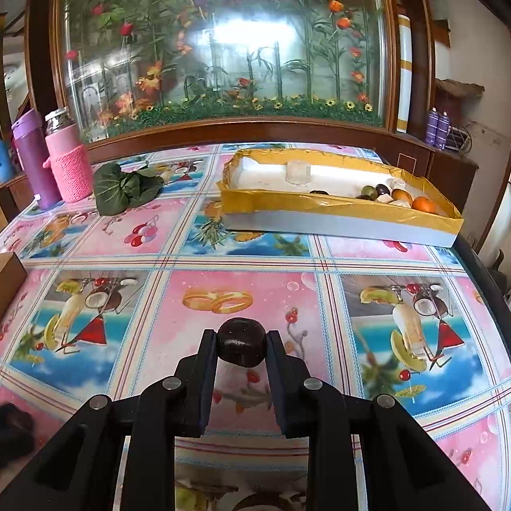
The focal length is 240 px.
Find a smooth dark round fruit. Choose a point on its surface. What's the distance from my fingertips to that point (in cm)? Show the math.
Where the fingertips would meet: at (240, 340), depth ≈ 12.9 cm
Smooth dark round fruit: at (241, 347), depth ≈ 11.3 cm
Ahead = object depth - fingertip depth = 11.3 - 12.9 = -1.6 cm
Right of the fingertips ≈ 0.0 cm
Down from the fingertips ≈ -0.1 cm
Straight-line distance = sqrt(ahead^2 + right^2 + down^2) = sqrt((-1.6)^2 + 0.0^2 + (-0.1)^2) = 1.6 cm
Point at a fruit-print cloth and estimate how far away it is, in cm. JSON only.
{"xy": [234, 254], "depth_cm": 22.6}
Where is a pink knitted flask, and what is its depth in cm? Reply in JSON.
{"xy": [70, 166], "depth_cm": 32.8}
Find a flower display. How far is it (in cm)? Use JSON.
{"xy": [226, 79], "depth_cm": 92.5}
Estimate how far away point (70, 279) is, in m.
0.214
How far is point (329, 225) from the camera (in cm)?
22.7
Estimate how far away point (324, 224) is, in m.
0.228
